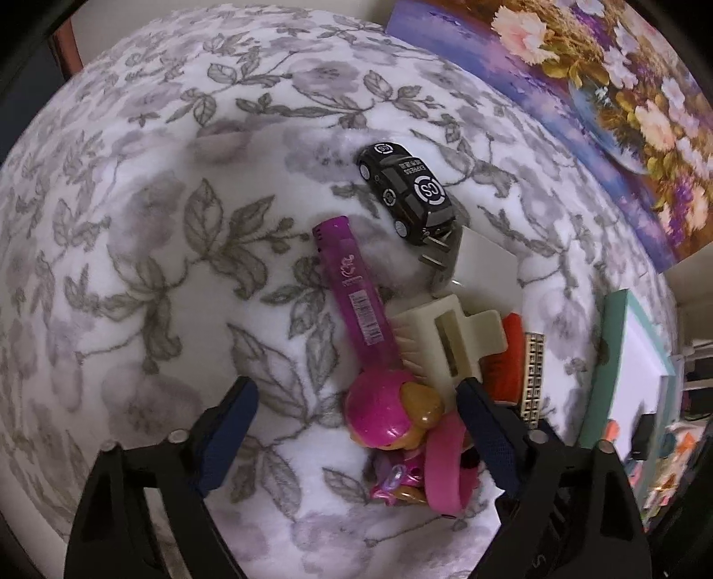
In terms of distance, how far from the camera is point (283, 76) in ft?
0.552

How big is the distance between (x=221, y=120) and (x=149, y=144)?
0.061 m

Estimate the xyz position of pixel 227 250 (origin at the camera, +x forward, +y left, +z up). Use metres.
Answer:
(0.135, 0.069, 0.030)

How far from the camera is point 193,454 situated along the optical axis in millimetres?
60

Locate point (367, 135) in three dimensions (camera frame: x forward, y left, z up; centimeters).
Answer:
(15.4, -0.8, 11.1)

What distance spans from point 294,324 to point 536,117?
37.3 centimetres

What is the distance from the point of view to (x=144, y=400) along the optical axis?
0.361ft

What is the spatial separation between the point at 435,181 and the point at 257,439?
0.167 metres

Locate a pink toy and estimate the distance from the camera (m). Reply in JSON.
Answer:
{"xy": [387, 414], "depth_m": 0.099}

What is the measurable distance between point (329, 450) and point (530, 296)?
0.541 feet

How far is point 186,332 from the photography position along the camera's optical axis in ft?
0.403

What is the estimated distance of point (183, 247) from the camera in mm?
130

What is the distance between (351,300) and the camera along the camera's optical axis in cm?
13.3

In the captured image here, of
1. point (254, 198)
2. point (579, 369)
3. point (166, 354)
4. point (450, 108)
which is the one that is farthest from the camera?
point (450, 108)

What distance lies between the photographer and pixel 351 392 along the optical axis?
4.34 inches

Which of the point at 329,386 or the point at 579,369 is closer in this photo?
the point at 329,386

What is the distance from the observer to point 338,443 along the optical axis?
0.419 feet

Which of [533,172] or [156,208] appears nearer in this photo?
[156,208]
